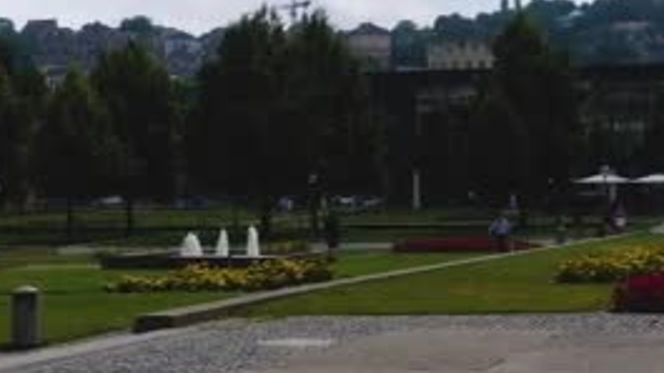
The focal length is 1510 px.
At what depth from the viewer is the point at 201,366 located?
17.1 metres

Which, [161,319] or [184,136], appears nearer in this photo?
[161,319]

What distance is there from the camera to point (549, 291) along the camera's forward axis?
27634mm

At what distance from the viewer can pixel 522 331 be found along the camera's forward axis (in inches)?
801

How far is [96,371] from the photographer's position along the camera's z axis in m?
17.1

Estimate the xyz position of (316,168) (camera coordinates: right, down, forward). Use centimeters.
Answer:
(-65, -77, 6606)

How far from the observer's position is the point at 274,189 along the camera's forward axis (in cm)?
6480

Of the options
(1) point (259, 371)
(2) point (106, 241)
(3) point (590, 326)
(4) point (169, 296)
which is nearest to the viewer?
(1) point (259, 371)

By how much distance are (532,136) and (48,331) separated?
174 ft

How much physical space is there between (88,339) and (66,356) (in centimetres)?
232

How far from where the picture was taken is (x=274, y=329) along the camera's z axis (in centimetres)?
2159

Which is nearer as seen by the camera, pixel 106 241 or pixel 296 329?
pixel 296 329

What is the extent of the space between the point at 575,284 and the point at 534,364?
1360cm

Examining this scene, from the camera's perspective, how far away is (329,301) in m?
26.0

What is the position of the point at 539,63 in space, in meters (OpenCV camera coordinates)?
(10.26, -6.05, 73.80)

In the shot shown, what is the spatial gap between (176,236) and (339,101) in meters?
9.53

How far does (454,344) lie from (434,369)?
253 cm

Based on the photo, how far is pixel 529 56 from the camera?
74067mm

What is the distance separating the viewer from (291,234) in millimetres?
69024

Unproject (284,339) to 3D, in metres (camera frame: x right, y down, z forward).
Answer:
(-0.62, 2.02, 20.03)

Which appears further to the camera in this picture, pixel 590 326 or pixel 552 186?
pixel 552 186

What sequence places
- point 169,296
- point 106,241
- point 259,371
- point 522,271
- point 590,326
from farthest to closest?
point 106,241, point 522,271, point 169,296, point 590,326, point 259,371

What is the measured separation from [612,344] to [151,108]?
60.2 meters
